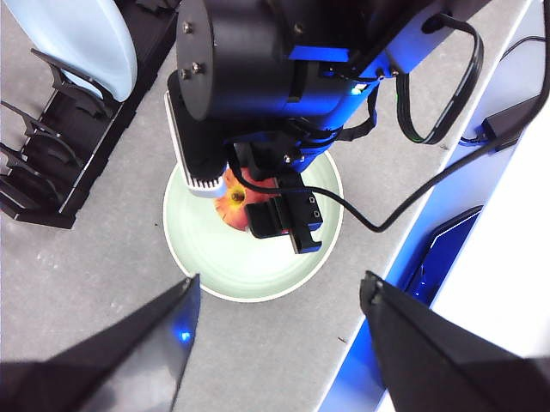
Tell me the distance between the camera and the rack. Approximately 51.0 centimetres.
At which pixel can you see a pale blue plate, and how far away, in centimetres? (77, 34), 45.7 centimetres
